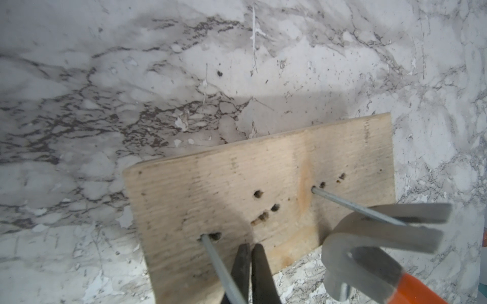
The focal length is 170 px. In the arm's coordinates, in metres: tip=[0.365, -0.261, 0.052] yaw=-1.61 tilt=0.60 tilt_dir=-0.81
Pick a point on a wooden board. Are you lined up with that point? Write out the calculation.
Wooden board: pixel (191, 193)
Spot straight below the gripper: (223, 222)
Offset right in the picture ≈ -0.029 m
Offset up in the picture ≈ 0.035 m
Picture right, in the arm's axes = (cos(yaw), sin(yaw)) = (cos(-1.61), sin(-1.61)) = (-0.039, -0.999)
Picture up, in the arm's axes = (-sin(yaw), cos(yaw)) = (0.999, -0.039)
Move = offset right × picture right + offset up × picture up = -0.029 × (-0.039, -0.999) + 0.035 × (0.999, -0.039) = (0.036, 0.028) m
Target = tip + move = (0.365, -0.261) + (0.036, 0.028) = (0.401, -0.233) m
Distance to move = √(0.036² + 0.028²) = 0.046 m
Lined up (within 0.02 m)? 0.046 ≥ 0.02, so no
